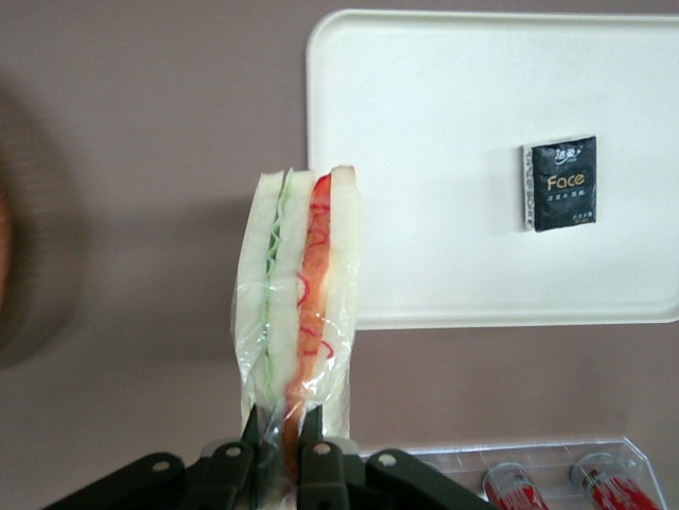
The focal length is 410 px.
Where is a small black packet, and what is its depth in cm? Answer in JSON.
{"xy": [559, 169], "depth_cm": 33.2}
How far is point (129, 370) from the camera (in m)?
0.40
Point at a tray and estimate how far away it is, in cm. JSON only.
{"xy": [428, 100], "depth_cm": 34.1}
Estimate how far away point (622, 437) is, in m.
0.45
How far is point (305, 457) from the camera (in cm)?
11.2
